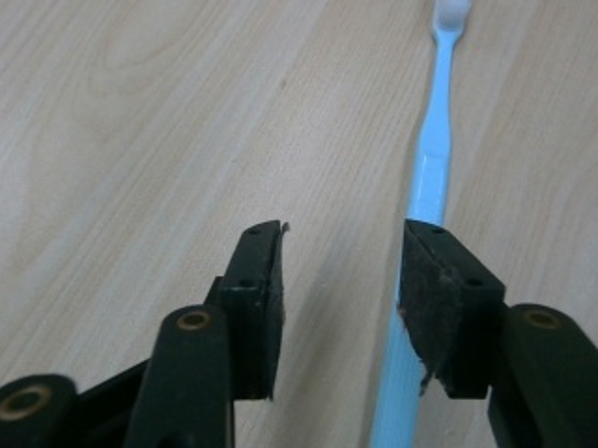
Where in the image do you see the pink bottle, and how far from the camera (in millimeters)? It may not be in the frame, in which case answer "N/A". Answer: N/A
